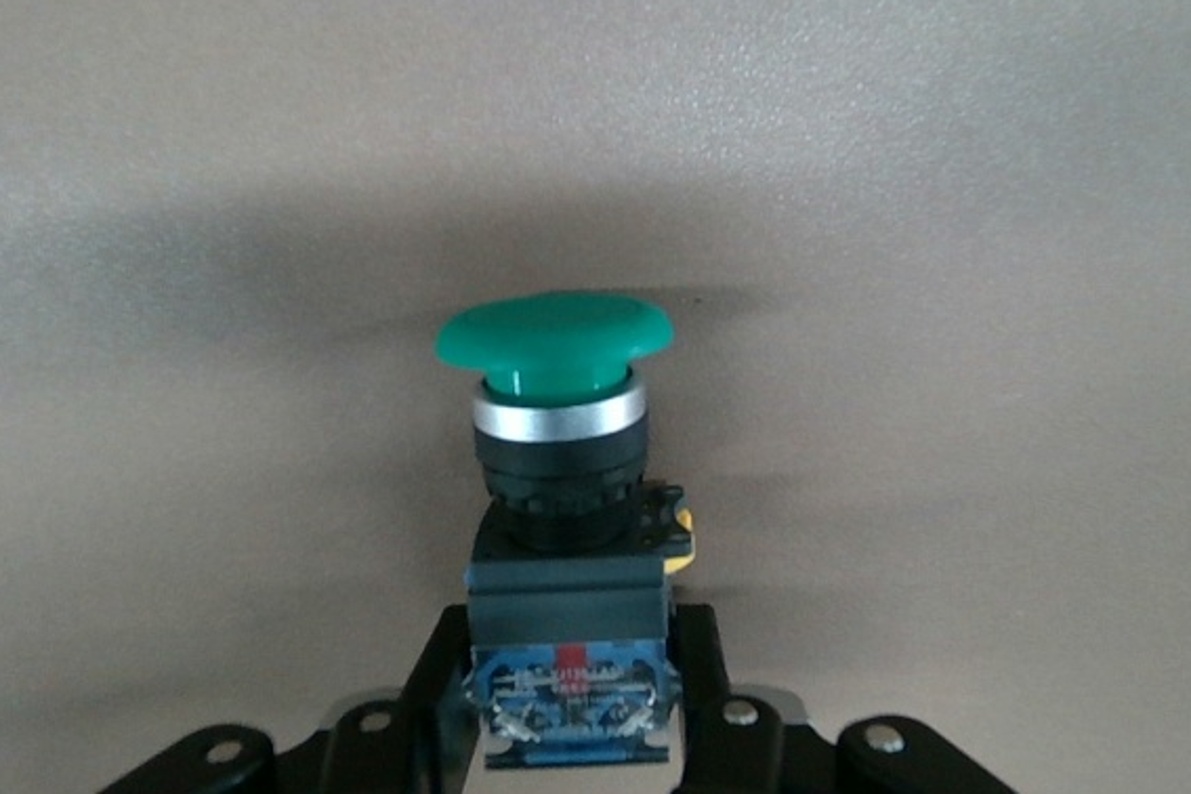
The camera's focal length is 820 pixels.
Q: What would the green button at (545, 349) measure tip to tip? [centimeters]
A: 3.7 cm
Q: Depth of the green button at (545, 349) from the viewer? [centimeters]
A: 13.1 cm
